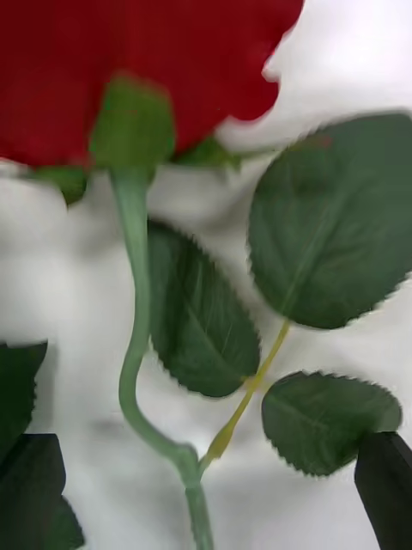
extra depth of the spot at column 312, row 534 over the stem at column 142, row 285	1.4 inches.
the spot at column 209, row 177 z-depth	4.2 inches.
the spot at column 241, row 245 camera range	4.3 inches.
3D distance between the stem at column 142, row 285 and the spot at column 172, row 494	3.4 inches.
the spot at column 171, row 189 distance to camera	4.2 inches.
